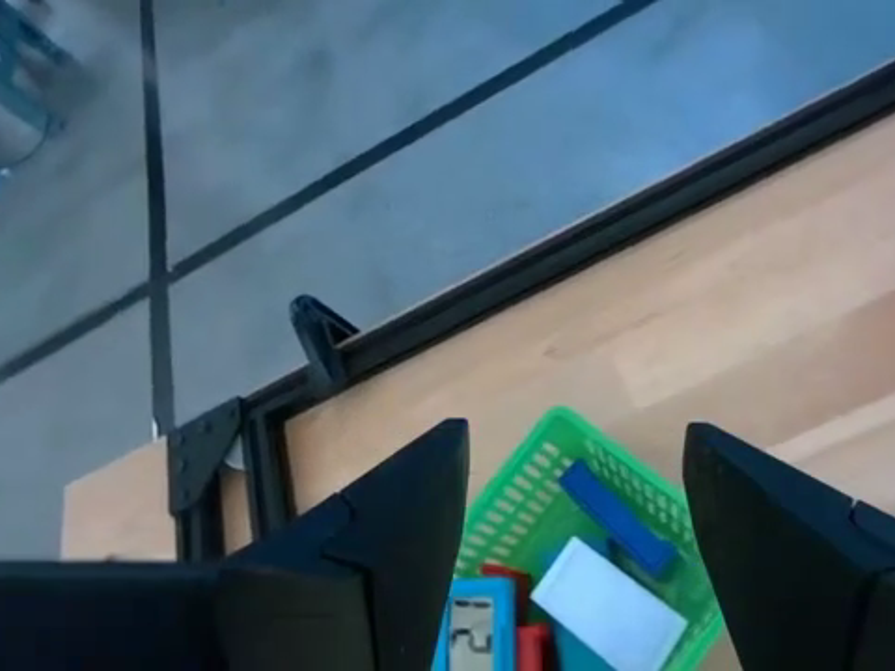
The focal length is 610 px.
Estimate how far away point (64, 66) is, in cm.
277.7
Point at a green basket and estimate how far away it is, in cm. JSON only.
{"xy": [523, 515], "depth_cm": 30.6}
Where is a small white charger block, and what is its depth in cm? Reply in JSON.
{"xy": [618, 617], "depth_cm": 26.3}
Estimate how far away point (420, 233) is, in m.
1.592
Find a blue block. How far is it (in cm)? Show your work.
Position in the image: (655, 556)
Edge pixels: (566, 472), (668, 568)
Size in the image = √((668 - 566)² + (568 - 472)²) = 140 px
Actual size ≈ 6.2 cm
Distance from the camera = focal length · actual size / size in the image = 610 · 6.2 / 140 = 27.0 cm
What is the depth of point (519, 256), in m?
0.384
